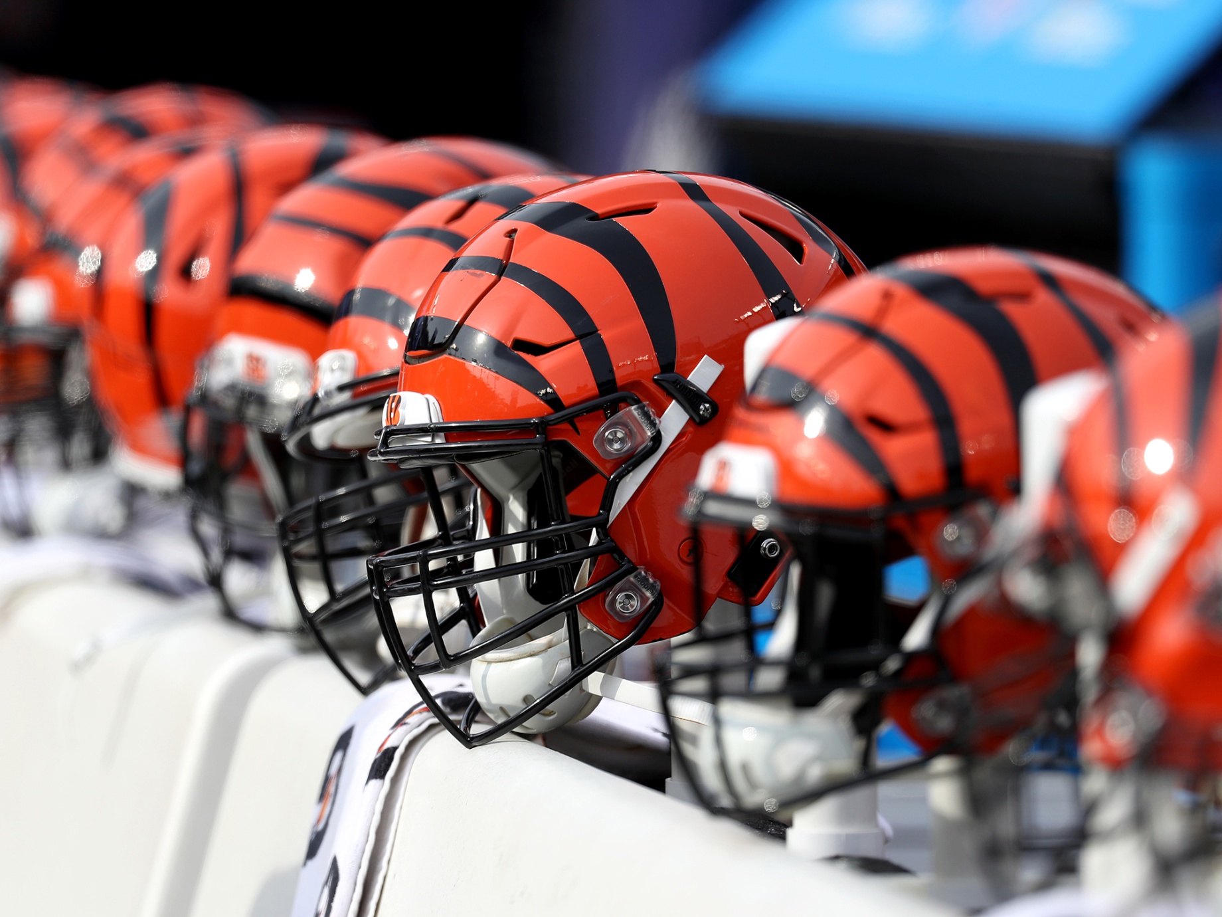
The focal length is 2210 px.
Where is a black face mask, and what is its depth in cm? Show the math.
Location: (513, 554)
Edges: (452, 733), (557, 412)
Size in the image = √((557 - 452)² + (733 - 412)²) = 338 px
True size ≈ 18.2 cm
Distance from the camera = focal length · true size / size in the image = 2210 · 18.2 / 338 = 119.0 cm
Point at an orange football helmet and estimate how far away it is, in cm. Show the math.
Location: (580, 427)
Edges: (447, 725), (692, 177)
Size in the image = √((692 - 447)² + (725 - 177)²) = 600 px
True size ≈ 32.7 cm
Distance from the camera = focal length · true size / size in the image = 2210 · 32.7 / 600 = 120.4 cm
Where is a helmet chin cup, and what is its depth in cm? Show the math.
Location: (770, 753)
Edges: (692, 756), (858, 751)
Size in the image = √((858 - 692)² + (756 - 751)²) = 166 px
True size ≈ 7.6 cm
Distance from the camera = focal length · true size / size in the image = 2210 · 7.6 / 166 = 101.2 cm
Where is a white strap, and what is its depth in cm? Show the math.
Location: (669, 432)
Edges: (611, 519), (714, 359)
Size in the image = √((714 - 611)² + (519 - 359)²) = 190 px
True size ≈ 10.3 cm
Distance from the camera = focal length · true size / size in the image = 2210 · 10.3 / 190 = 119.8 cm
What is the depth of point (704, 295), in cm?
121.1
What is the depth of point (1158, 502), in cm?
86.5
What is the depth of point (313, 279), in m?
1.55
